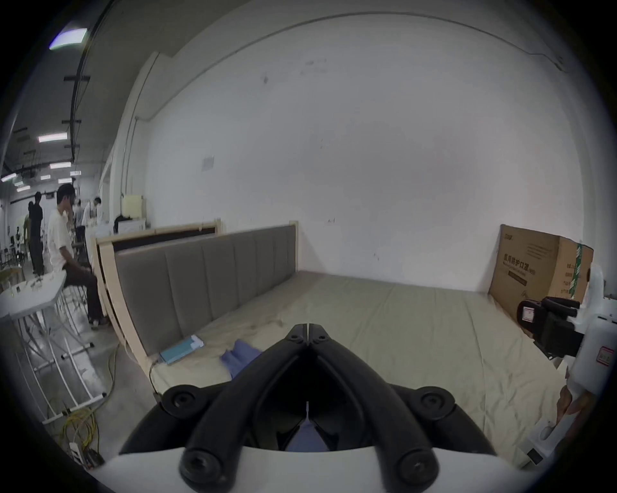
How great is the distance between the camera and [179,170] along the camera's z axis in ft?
6.227

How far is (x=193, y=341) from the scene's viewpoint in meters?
0.506

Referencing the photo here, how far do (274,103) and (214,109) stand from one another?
888mm

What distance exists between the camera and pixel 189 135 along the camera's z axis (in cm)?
173.8

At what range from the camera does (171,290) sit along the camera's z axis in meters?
0.485

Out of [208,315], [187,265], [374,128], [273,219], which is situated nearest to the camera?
[187,265]

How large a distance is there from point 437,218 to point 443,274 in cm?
38.5

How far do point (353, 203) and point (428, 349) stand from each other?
972 millimetres

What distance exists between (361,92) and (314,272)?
1425mm

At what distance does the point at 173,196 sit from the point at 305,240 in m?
2.040

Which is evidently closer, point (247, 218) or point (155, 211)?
point (247, 218)

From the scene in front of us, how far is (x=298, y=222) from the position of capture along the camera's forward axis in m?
1.374

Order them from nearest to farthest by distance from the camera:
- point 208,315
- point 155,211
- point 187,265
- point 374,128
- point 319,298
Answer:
point 187,265
point 208,315
point 319,298
point 374,128
point 155,211

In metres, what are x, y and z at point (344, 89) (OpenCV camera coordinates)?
(0.272, -1.215, 1.035)

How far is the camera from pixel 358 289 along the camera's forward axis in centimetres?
105.0

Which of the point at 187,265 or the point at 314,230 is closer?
the point at 187,265

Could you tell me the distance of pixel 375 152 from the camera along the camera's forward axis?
107.0 cm

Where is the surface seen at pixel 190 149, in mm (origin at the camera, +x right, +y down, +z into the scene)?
(-1474, -1223, 1751)

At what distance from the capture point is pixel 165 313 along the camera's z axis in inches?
18.07

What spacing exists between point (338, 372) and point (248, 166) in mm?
1688

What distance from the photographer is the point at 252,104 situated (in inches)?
52.93

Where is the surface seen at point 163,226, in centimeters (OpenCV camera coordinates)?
(-224.4, -32.5, 223.2)

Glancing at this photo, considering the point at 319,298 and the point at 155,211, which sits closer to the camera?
the point at 319,298
